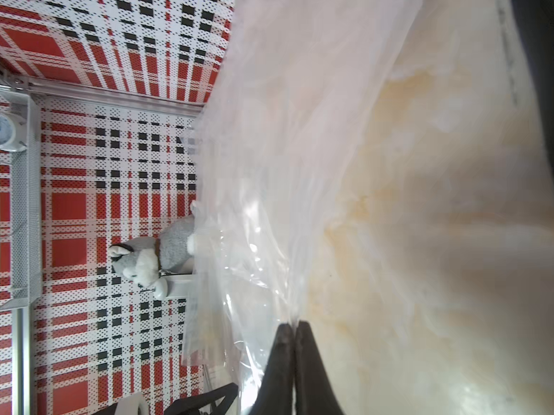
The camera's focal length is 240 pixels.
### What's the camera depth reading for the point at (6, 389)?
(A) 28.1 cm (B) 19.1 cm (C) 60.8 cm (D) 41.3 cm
(C) 60.8 cm

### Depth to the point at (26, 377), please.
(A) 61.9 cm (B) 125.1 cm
(A) 61.9 cm

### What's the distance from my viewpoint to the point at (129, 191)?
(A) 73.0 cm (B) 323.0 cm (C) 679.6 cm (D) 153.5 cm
(A) 73.0 cm

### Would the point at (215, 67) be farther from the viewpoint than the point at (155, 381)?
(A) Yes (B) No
(B) No

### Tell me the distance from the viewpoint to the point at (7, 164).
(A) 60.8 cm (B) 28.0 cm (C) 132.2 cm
(A) 60.8 cm

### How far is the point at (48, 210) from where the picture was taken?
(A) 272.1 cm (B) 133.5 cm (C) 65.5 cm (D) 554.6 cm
(C) 65.5 cm

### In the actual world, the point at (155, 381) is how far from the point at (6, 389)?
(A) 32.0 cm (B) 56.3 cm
(A) 32.0 cm

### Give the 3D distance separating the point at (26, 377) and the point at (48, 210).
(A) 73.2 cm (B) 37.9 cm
(B) 37.9 cm

